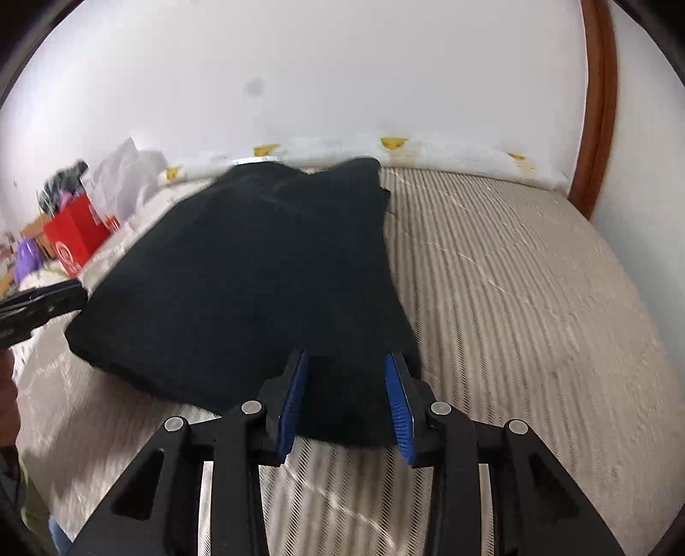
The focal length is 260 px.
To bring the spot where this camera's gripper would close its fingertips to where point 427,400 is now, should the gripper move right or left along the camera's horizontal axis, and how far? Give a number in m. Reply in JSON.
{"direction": "right", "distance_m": 0.026}

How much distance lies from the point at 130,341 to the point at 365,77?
20.94 inches

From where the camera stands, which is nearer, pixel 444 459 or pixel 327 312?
pixel 444 459

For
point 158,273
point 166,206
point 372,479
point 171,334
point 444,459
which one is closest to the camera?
point 444,459

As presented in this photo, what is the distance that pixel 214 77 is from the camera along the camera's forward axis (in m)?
0.372

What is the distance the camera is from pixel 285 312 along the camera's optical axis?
158mm

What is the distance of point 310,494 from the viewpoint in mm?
109

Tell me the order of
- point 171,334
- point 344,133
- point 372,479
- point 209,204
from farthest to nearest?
point 344,133 → point 209,204 → point 171,334 → point 372,479

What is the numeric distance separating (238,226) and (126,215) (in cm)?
52.1

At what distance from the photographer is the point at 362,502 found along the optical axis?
0.345 feet

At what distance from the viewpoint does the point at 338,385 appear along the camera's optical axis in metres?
0.131

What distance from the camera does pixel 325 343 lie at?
145mm

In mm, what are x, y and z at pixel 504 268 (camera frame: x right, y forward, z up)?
(165, 240, 19)

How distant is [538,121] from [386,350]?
1.932 ft

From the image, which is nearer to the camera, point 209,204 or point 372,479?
point 372,479

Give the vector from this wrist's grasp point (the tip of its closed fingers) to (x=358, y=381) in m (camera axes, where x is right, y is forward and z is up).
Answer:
(0.006, 0.003, -0.013)

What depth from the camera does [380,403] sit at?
126mm

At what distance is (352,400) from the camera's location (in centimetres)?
12.7

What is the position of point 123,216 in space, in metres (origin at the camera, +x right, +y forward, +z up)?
(-0.543, 0.460, 0.172)

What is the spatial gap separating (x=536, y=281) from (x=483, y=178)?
29.6cm

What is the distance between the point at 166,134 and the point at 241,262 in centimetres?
55.7

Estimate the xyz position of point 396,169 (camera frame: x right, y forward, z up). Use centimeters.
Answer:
(9.2, 44.1, 21.2)

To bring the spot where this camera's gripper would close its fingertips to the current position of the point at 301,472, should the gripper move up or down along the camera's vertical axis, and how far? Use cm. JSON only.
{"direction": "down", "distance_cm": 6.6}

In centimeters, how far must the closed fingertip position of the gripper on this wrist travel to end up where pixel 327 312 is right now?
3.8

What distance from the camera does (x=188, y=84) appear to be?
1.224ft

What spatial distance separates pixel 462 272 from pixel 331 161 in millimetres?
334
